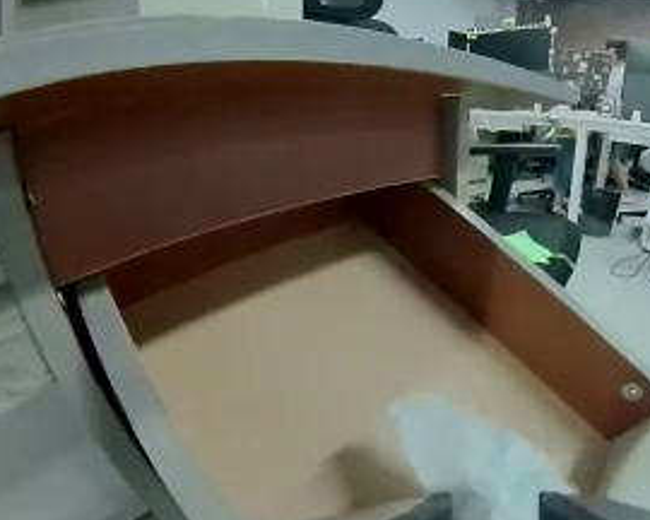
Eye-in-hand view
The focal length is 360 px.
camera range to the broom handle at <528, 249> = broom handle not found
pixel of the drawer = <287, 374>
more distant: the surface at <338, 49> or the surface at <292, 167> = the surface at <292, 167>
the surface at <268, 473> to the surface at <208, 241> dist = 5in
